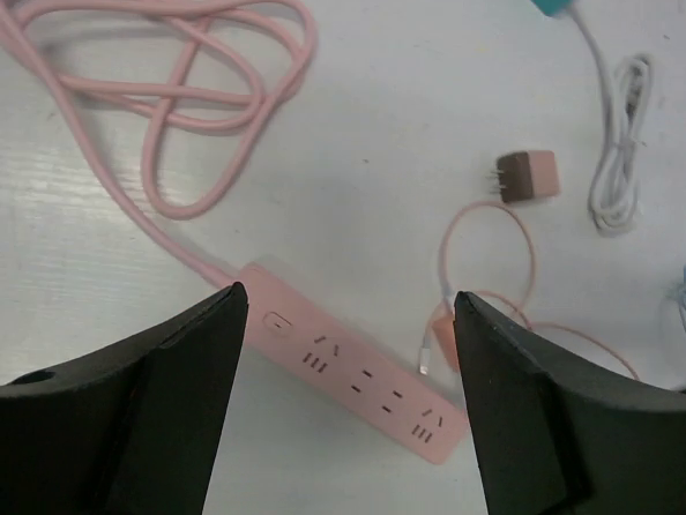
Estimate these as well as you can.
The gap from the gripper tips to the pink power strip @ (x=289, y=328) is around 15 centimetres.
